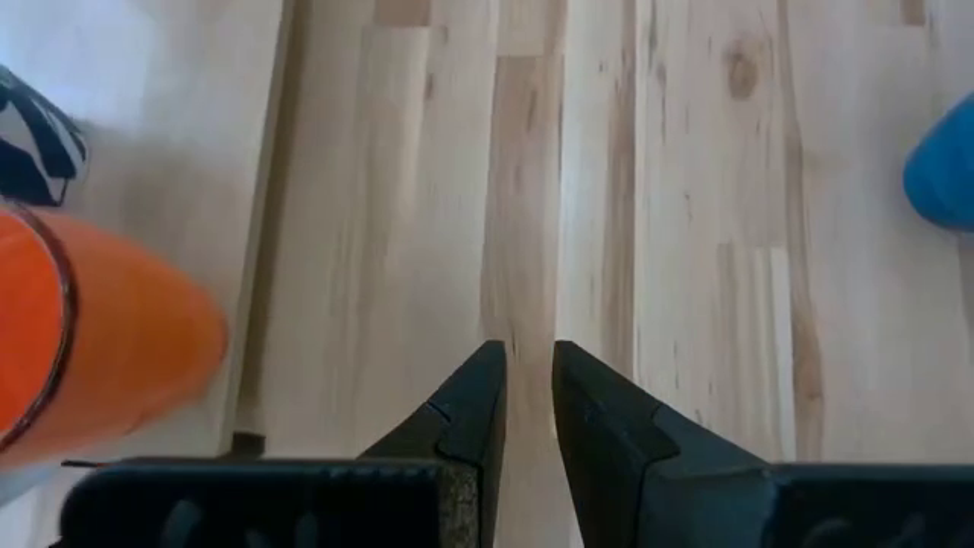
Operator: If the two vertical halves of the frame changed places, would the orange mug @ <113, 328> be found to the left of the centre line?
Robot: no
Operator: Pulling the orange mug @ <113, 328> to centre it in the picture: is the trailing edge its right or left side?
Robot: left
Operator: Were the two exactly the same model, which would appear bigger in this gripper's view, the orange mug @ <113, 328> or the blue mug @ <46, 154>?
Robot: the orange mug
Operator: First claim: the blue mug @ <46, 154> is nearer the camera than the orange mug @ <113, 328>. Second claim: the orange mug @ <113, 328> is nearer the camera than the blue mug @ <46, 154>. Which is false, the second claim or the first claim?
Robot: the first claim
